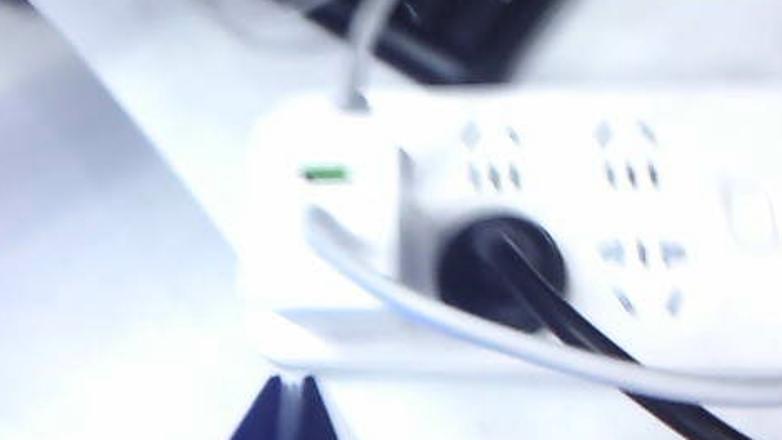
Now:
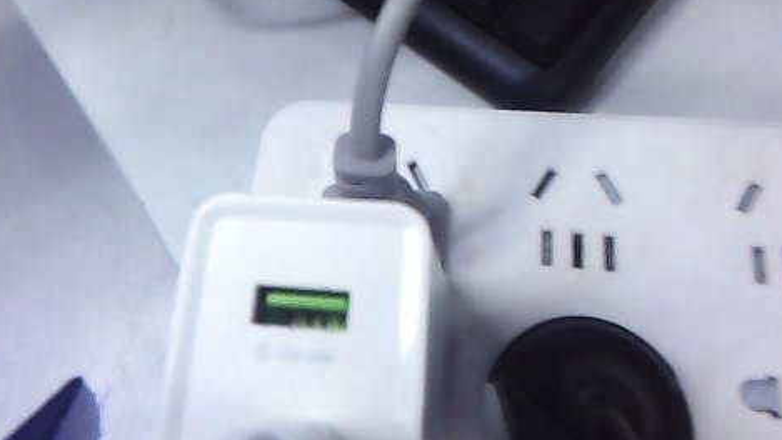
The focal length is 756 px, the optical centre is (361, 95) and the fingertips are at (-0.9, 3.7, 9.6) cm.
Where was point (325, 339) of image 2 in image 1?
[340, 187]
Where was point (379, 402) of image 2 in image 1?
[372, 212]
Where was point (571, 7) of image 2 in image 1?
[486, 25]
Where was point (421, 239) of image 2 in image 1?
[388, 138]
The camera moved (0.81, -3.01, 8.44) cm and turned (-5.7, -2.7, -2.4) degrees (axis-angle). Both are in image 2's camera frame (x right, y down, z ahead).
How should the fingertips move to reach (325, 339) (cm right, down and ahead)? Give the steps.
Same point in image 1: (340, 187)
Lens distortion: small
Without the rotation = (340, 187) rotated by (5.7, 2.7, 2.4) degrees = (373, 111)
Shift in y = 111 - 339 = -228 px
Pixels from centre = 111 - 95 = 16 px
Depth = (focal length * move down - pixels from centre * move ahead) / shift = (756 * (-3.01) - 16 * 8.44) / (-228) = (-2275.56 - 135.04) / (-228) = -2410.6 / (-228) = 10.6 cm
Right of the camera = (x - centre x) * depth / focal length = (325 - 361) * 10.6 / 756 = -0.5 cm
Down from the camera = (y - centre y) * depth / focal length = (339 - 95) * 10.6 / 756 = 3.4 cm
Offset = (right, down, depth) - fingertips = (-0.5, 3.4, 10.6) - (-0.9, 3.7, 9.6) = (0.4, -0.3, 1.0) cm
Is that point where the fingertips would close? maybe
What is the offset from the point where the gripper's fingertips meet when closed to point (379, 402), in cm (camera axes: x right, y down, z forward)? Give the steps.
Same point in image 1: (372, 212)
Lens distortion: small
Without the rotation = (372, 212) rotated by (5.7, 2.7, 2.4) degrees = (404, 137)
Shift in y = 137 - 402 = -265 px
Pixels from centre = 137 - 95 = 42 px
Depth = (focal length * move down - pixels from centre * move ahead) / shift = (756 * (-3.01) - 42 * 8.44) / (-265) = (-2275.56 - 354.48) / (-265) = -2630.04 / (-265) = 9.9 cm
Right of the camera = (x - centre x) * depth / focal length = (379 - 361) * 9.9 / 756 = 0.2 cm
Down from the camera = (y - centre y) * depth / focal length = (402 - 95) * 9.9 / 756 = 4.0 cm
Offset = (right, down, depth) - fingertips = (0.2, 4.0, 9.9) - (-0.9, 3.7, 9.6) = (1.1, 0.3, 0.3) cm
Is that point where the fingertips would close? yes
